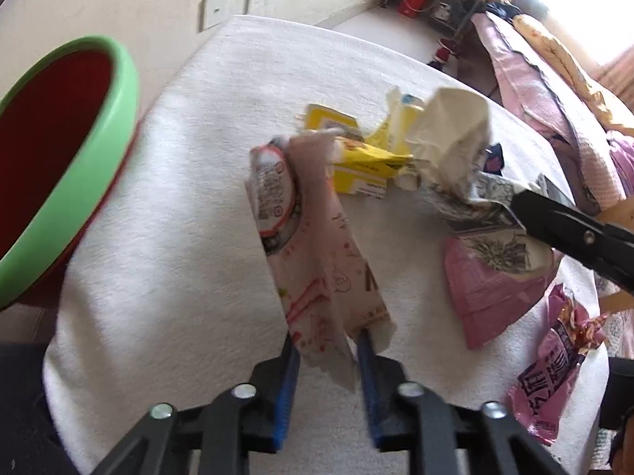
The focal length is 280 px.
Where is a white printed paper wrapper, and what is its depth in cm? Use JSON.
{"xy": [325, 282], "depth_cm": 9.5}
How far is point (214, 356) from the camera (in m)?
0.123
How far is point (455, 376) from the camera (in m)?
0.157
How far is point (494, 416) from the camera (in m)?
0.061
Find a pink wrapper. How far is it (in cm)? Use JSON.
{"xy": [540, 393], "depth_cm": 14.4}
